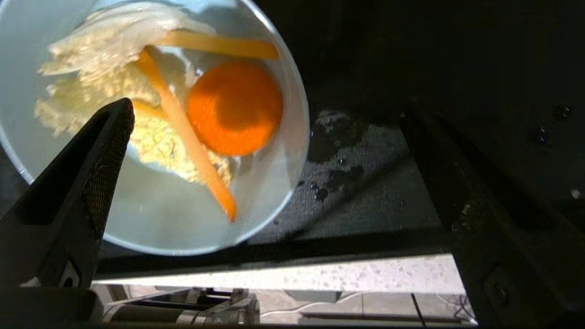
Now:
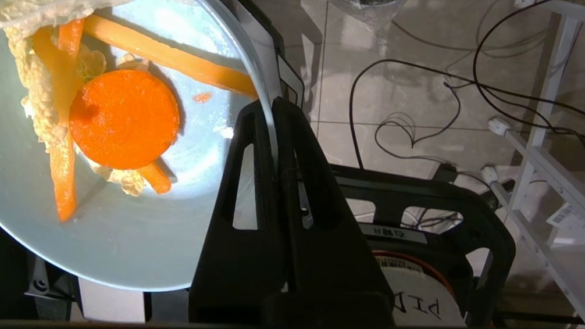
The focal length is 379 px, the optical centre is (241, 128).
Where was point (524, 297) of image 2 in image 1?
out of view
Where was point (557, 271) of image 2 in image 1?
out of view
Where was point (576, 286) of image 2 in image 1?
out of view
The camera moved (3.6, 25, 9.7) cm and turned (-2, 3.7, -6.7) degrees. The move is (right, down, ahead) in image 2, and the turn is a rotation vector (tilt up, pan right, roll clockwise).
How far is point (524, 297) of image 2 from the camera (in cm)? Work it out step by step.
Match in image 1: out of view, so can't triangulate
Estimated depth ≈ 138.8 cm
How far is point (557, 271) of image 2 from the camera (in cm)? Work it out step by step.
Match in image 1: out of view, so can't triangulate
Estimated depth ≈ 82.5 cm
